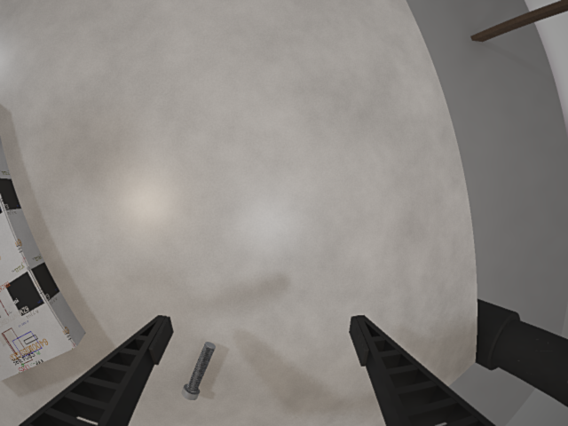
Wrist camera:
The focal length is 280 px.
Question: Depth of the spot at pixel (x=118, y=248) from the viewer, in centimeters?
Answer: About 16 centimeters.

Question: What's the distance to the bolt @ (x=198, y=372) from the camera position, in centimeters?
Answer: About 17 centimeters.

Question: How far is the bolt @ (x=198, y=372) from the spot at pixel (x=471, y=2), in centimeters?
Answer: About 286 centimeters.

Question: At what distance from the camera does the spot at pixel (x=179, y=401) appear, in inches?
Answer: About 7 inches.

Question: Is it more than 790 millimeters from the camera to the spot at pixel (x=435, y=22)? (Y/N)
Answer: Y.

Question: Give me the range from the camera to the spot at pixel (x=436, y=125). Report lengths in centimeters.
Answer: About 23 centimeters.

